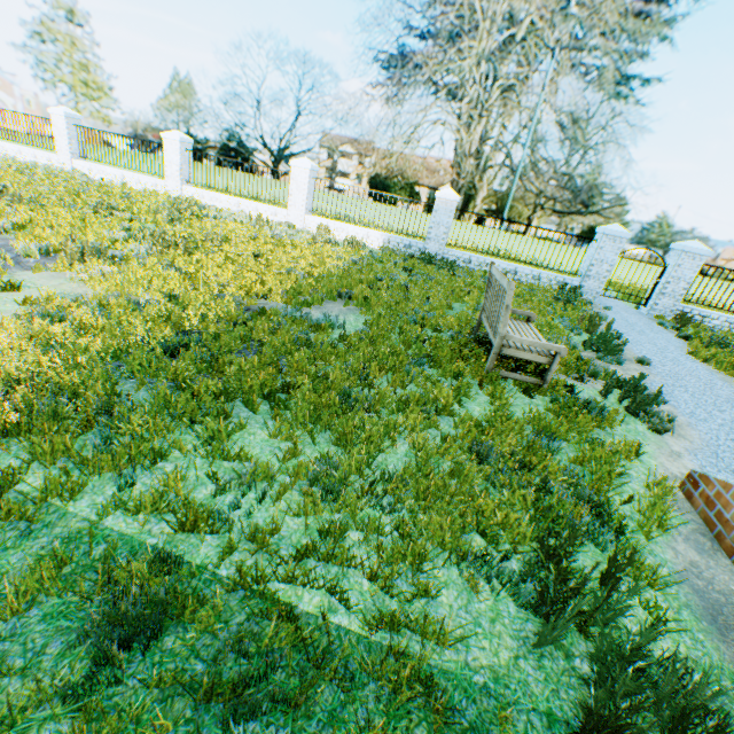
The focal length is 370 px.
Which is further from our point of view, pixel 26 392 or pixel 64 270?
pixel 64 270

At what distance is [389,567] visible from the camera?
217cm

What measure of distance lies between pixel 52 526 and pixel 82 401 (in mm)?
1173

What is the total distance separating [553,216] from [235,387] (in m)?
69.3

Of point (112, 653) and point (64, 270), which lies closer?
point (112, 653)

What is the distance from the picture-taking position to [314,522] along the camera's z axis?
2.58 metres

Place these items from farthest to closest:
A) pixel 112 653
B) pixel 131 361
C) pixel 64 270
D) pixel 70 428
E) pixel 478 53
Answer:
1. pixel 478 53
2. pixel 64 270
3. pixel 131 361
4. pixel 70 428
5. pixel 112 653

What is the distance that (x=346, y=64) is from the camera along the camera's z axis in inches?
2048

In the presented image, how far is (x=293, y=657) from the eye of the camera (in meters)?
1.72

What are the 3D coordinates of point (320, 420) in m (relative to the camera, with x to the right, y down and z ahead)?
(-0.42, 0.48, 3.31)

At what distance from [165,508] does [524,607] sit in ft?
7.89

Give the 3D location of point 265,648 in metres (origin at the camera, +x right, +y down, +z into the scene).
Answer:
(-0.51, 1.43, 1.86)

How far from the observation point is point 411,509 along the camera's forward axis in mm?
2857

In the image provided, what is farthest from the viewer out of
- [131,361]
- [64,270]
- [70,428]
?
[64,270]

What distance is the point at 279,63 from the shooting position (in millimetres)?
50688

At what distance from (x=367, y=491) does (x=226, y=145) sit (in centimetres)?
6466

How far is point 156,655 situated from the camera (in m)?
1.75

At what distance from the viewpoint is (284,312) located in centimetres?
580

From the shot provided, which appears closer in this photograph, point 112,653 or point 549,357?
point 112,653

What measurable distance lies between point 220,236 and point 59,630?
29.4ft

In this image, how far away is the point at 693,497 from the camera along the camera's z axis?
140 inches

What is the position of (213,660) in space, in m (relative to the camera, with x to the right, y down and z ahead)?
(-0.73, 1.41, 1.76)

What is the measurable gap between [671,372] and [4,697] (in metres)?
9.60
